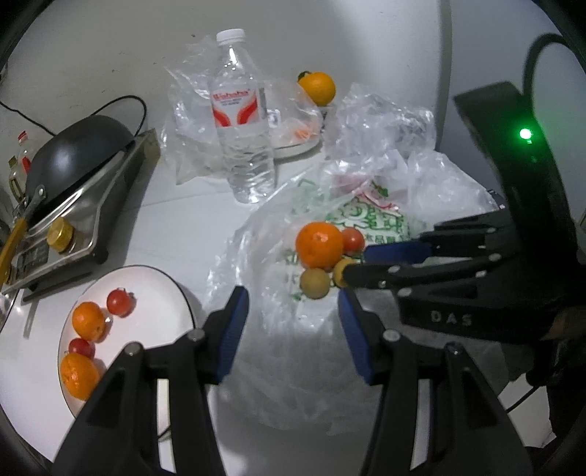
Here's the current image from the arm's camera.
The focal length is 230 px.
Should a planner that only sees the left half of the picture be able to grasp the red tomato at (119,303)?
Yes

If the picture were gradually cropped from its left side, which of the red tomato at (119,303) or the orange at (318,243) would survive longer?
The orange

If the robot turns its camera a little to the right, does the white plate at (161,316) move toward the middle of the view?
No

